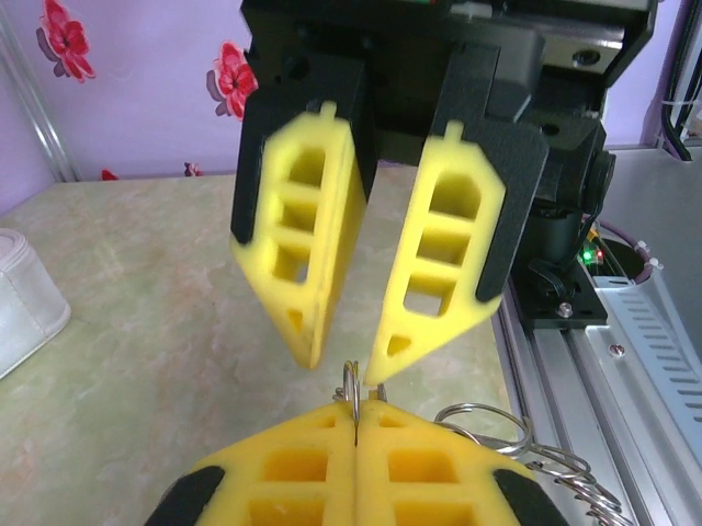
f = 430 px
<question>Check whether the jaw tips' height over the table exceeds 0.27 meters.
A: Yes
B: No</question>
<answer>B</answer>
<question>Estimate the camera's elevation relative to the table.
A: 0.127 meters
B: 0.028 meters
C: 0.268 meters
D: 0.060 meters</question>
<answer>C</answer>
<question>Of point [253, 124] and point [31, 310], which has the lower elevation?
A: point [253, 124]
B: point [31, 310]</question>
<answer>B</answer>
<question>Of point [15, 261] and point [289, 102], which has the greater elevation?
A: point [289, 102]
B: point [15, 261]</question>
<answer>A</answer>
